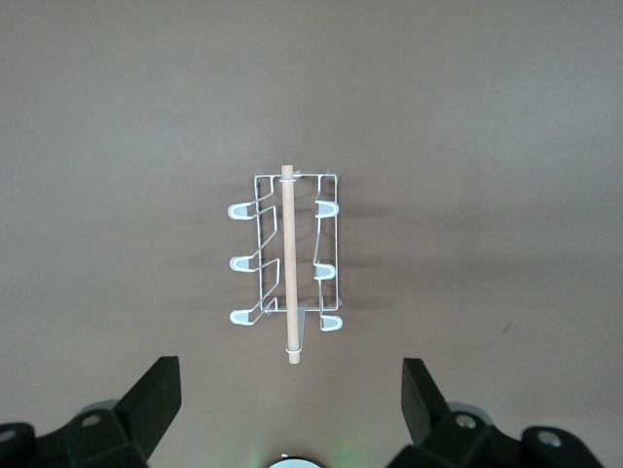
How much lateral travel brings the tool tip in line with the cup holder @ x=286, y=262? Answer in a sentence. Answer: The arm's lateral step to align the jaws with the cup holder is 2.4cm left.
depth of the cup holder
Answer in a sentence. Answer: The distance from the camera to the cup holder is 46.0cm.
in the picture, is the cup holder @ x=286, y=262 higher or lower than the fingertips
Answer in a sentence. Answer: The cup holder @ x=286, y=262 is higher in the picture.
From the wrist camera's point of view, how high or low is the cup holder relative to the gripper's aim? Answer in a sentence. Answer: The TCP, moving up or down in the tool frame to center on the cup holder, needs to go 0.6cm up.
